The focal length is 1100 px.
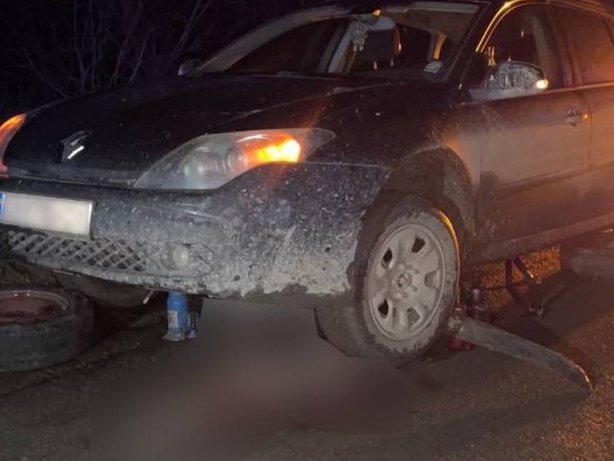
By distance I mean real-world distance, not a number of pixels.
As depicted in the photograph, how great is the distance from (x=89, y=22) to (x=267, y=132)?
32.0 feet

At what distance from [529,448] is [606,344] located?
140 centimetres

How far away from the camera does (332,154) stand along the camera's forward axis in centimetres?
454

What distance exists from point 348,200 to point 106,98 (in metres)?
1.44

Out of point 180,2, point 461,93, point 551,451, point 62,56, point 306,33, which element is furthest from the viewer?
point 180,2

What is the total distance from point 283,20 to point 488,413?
9.44ft

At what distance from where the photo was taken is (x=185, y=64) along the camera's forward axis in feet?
20.6

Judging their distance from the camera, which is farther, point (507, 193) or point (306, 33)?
point (306, 33)

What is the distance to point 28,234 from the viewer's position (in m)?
4.79

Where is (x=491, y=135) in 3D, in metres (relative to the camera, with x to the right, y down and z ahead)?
(0.88, -0.45, 5.24)

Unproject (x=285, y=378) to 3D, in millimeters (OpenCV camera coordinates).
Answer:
(-92, 629, 4729)

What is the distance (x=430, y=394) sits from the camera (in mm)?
4601

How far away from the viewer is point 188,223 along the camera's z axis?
14.1ft

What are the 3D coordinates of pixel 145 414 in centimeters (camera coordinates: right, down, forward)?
(-63, 72, 434)

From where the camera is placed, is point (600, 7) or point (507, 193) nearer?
point (507, 193)

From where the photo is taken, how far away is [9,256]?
4926 mm

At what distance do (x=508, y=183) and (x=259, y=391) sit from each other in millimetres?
1689

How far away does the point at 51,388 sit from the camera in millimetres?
4594

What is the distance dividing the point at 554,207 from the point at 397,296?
1.42m

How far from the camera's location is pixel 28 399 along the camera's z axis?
176 inches

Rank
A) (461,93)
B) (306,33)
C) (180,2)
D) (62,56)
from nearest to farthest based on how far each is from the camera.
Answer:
(461,93)
(306,33)
(62,56)
(180,2)

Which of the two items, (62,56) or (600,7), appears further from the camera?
(62,56)

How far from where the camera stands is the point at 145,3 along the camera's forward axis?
16717 mm
